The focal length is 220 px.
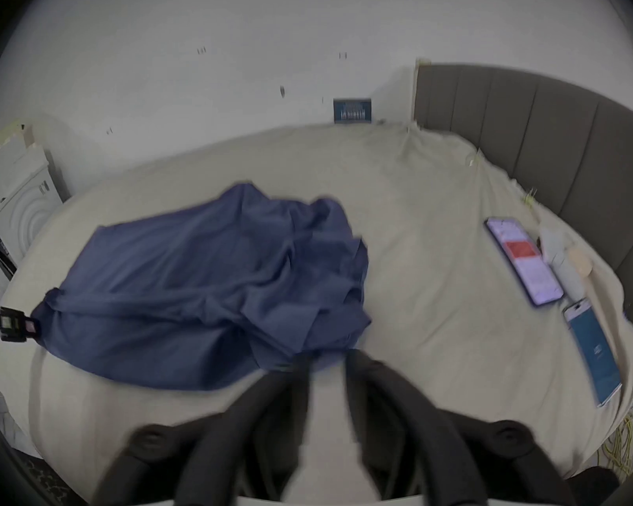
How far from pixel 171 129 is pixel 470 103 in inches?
48.44

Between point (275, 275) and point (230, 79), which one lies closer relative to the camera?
point (275, 275)

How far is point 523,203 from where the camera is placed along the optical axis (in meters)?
0.300

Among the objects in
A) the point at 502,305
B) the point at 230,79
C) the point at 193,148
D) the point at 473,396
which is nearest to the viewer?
the point at 473,396

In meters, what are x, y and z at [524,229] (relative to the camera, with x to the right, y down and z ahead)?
(0.347, -0.041, 0.262)

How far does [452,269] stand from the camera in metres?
0.237

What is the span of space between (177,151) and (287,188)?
919 millimetres

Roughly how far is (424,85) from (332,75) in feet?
1.287

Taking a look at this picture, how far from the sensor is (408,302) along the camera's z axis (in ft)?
0.711

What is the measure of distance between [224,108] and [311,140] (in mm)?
537

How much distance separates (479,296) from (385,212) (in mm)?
183

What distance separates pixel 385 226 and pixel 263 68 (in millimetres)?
928

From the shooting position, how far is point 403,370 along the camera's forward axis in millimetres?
169

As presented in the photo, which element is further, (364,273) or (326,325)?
(364,273)

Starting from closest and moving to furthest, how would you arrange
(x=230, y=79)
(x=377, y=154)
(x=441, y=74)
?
1. (x=377, y=154)
2. (x=441, y=74)
3. (x=230, y=79)

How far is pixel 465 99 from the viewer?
1.506ft

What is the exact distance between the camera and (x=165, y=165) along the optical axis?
0.708 metres

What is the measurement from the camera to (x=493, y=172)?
0.374m

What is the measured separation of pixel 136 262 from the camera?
29.1 cm

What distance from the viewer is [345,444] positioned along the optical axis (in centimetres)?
13.1

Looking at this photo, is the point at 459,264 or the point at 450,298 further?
the point at 459,264

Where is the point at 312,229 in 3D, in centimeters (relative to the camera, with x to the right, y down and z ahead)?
(-0.5, -3.0, 27.6)

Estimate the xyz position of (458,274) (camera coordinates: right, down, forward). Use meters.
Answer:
(0.169, 0.026, 0.230)
